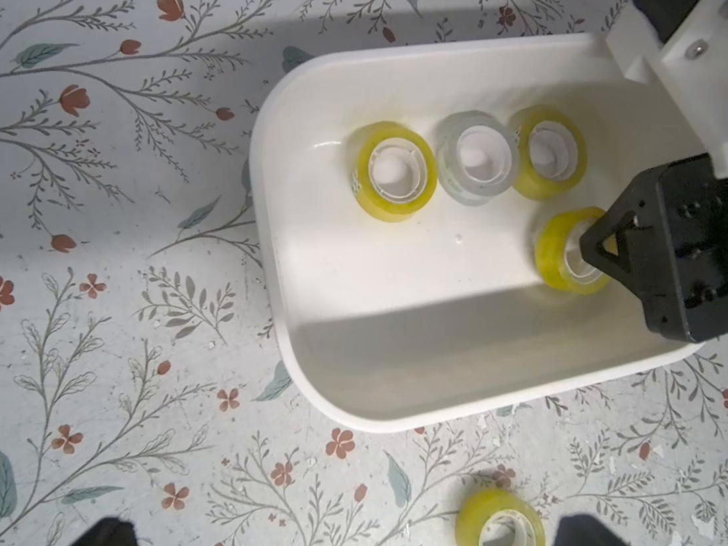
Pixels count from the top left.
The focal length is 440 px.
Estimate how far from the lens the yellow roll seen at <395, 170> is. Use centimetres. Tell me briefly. Looks like 27.4 cm.
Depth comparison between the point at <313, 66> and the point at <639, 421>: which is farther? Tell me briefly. The point at <639, 421> sits farther back.
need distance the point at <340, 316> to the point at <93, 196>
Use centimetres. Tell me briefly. About 15.1 cm apart.
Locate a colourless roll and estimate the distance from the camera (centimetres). <475, 157>, 28.6 cm
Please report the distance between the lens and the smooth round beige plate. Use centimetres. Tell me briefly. I can't answer that: there isn't a smooth round beige plate in the photo.
